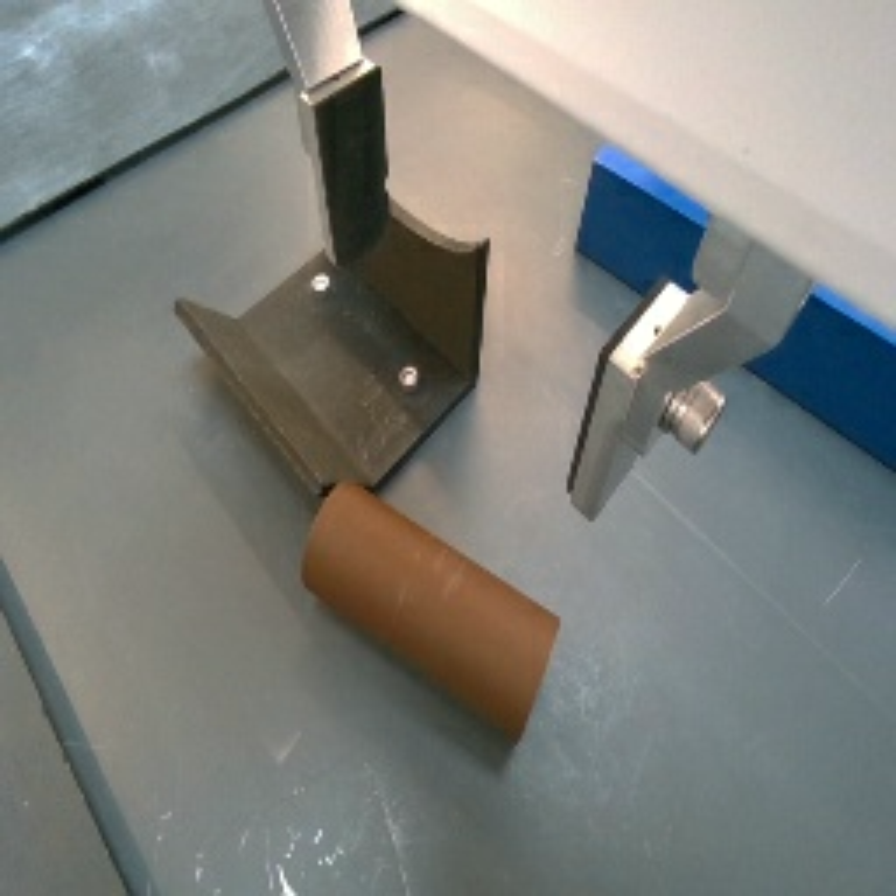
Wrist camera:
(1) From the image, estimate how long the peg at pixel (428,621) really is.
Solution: Around 3.9 inches, longest side.
